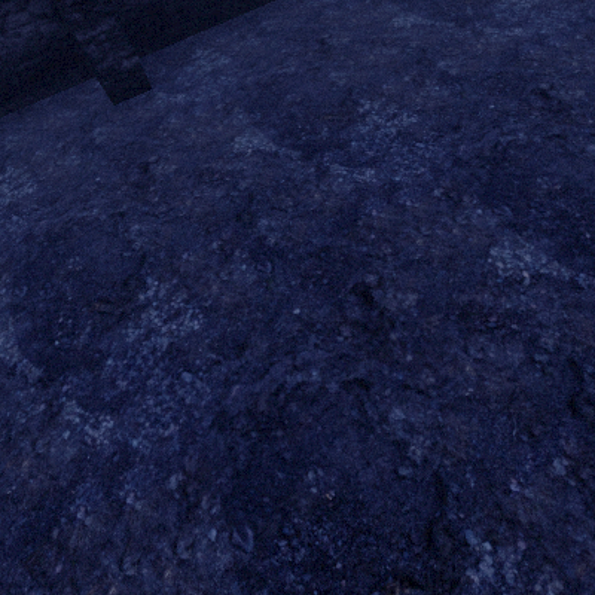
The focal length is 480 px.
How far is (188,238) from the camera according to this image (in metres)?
4.82

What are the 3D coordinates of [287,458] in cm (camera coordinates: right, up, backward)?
(-6, -107, -337)

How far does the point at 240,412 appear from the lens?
363 centimetres

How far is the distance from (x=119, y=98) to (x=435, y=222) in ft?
16.6

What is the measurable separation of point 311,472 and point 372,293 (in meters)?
1.47

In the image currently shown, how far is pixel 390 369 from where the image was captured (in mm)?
3577

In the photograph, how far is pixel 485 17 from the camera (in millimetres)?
6274

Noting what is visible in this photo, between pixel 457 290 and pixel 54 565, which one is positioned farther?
pixel 457 290

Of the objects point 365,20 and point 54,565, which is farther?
point 365,20

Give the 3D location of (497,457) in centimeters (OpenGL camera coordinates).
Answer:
(127, -99, -310)

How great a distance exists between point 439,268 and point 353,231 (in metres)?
0.89

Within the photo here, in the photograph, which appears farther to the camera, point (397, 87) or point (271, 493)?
point (397, 87)

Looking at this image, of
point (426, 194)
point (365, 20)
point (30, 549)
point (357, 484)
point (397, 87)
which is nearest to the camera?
point (357, 484)

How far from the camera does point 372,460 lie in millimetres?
3250

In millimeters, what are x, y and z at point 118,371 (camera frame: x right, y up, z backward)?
(-1463, -577, -4065)

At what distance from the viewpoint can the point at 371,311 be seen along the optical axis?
3.89 m

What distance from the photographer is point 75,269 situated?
4.87 meters

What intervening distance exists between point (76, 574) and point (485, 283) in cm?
348

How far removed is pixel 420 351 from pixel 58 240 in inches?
157

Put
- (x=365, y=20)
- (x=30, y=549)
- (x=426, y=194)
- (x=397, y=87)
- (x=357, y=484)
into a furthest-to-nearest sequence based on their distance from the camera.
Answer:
1. (x=365, y=20)
2. (x=397, y=87)
3. (x=426, y=194)
4. (x=30, y=549)
5. (x=357, y=484)

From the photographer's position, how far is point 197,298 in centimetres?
434

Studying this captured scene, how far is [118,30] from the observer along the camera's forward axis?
608 centimetres

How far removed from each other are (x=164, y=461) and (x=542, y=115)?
492 centimetres
